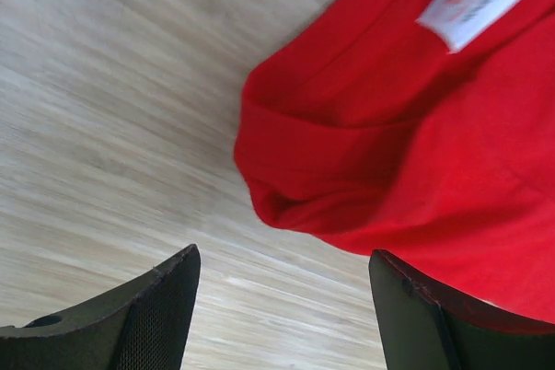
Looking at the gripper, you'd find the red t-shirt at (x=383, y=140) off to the right in this shot.
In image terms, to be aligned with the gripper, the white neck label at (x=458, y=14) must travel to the left.
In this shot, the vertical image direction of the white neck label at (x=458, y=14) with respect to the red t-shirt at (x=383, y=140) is up.
